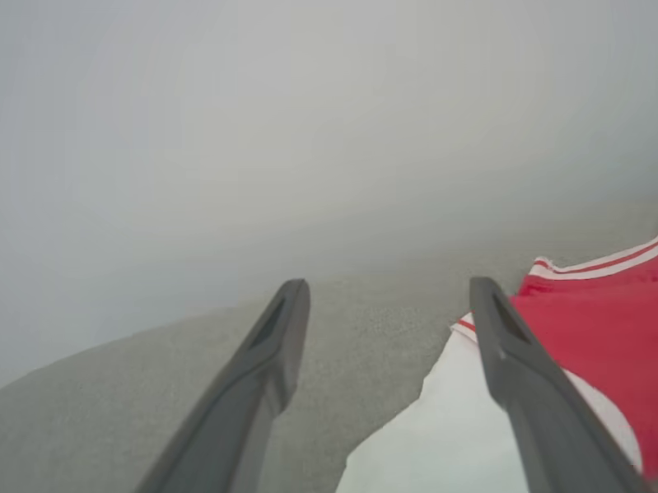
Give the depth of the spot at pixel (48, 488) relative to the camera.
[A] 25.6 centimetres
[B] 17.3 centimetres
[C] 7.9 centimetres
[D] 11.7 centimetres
A
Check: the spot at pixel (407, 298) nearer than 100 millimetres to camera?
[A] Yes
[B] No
B
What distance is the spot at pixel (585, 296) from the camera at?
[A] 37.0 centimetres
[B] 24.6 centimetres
B
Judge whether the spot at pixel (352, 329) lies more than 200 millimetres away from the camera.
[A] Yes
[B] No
A
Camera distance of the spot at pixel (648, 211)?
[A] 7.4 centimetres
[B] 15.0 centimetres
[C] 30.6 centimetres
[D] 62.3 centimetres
C
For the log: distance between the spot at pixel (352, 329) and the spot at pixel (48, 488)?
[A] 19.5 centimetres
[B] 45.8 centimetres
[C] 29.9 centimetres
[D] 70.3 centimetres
A
